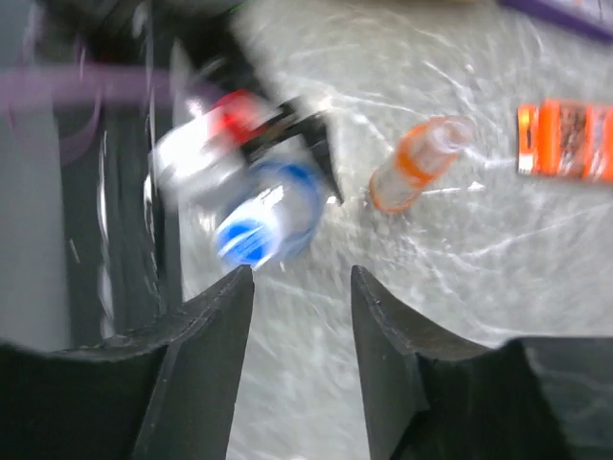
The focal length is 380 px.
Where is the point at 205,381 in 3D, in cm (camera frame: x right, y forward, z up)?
(-2.6, 8.9, -3.7)

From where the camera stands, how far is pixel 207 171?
20.2 centimetres

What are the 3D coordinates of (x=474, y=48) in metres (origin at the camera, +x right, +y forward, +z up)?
(0.241, 0.558, 0.268)

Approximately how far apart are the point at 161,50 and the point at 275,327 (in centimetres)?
41.6

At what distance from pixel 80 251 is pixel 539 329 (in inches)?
24.95

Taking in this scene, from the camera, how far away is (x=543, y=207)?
0.543 m

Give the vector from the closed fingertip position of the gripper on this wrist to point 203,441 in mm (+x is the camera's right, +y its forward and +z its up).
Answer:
(-21, -61, -32)

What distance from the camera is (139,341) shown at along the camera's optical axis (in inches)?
2.96

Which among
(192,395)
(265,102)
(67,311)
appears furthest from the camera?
(67,311)

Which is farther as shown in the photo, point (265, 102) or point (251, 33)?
point (251, 33)

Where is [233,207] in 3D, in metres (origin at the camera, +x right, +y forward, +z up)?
(-0.048, 0.227, 0.012)

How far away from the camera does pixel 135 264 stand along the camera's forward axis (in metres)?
0.494

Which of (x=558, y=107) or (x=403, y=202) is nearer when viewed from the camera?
(x=403, y=202)

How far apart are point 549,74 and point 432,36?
7.36 inches

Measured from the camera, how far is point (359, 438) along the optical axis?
1.622 feet

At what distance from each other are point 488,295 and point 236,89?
1.451 feet

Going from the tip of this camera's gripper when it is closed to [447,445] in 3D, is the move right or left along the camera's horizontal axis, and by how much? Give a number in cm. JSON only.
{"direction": "right", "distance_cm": 2.4}

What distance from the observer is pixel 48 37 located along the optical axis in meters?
0.510

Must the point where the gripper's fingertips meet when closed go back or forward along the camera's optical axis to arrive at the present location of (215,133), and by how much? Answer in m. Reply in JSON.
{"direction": "forward", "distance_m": 0.050}

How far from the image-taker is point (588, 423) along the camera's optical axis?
0.096 ft

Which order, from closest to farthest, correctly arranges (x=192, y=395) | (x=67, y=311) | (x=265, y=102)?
(x=192, y=395) → (x=265, y=102) → (x=67, y=311)

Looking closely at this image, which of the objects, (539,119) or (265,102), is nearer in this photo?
(265,102)

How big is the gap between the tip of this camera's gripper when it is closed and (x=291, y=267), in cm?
36.2

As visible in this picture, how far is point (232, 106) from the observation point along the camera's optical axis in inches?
7.27

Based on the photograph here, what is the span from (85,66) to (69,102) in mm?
52

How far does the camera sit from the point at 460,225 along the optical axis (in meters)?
0.531

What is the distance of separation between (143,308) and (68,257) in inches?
4.64
